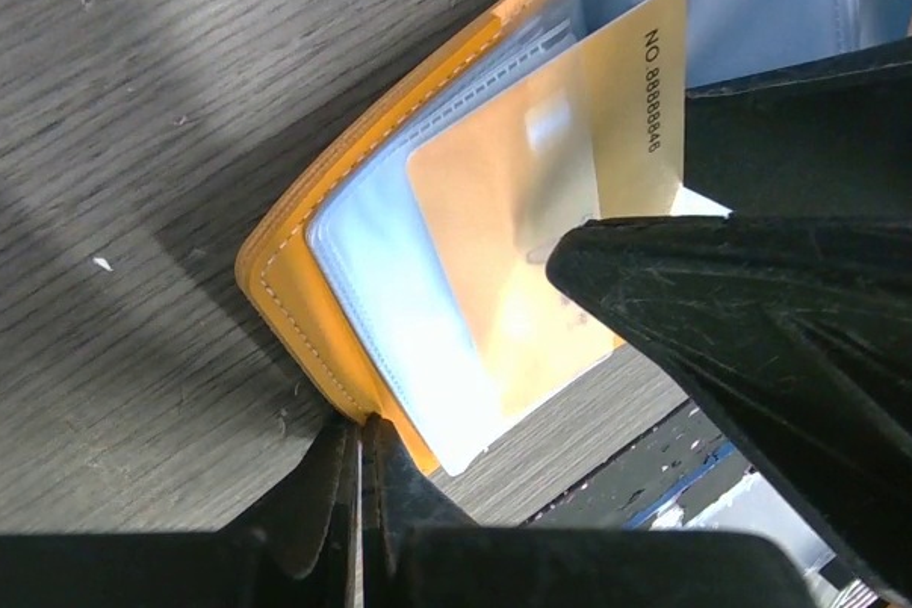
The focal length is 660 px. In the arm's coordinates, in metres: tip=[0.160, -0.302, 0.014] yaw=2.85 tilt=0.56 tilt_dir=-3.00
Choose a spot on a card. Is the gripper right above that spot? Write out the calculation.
Card: at (561, 158)
Going straight down, the gripper lands at: (348, 419)
Offset right in the picture ≈ 0.035 m
Offset up in the picture ≈ 0.062 m
Picture right, in the arm's axes = (cos(yaw), sin(yaw)) = (cos(2.85), sin(2.85)) = (-0.958, 0.287)
Picture up, in the arm's axes = (-sin(yaw), cos(yaw)) = (-0.287, -0.958)
Move = offset right × picture right + offset up × picture up = 0.035 × (-0.958, 0.287) + 0.062 × (-0.287, -0.958) = (-0.051, -0.049) m
Goal = tip + move = (0.160, -0.302) + (-0.051, -0.049) = (0.109, -0.351) m
Distance to move = √((-0.051)² + (-0.049)²) = 0.071 m
Lined up (within 0.02 m)? 0.071 ≥ 0.02, so no
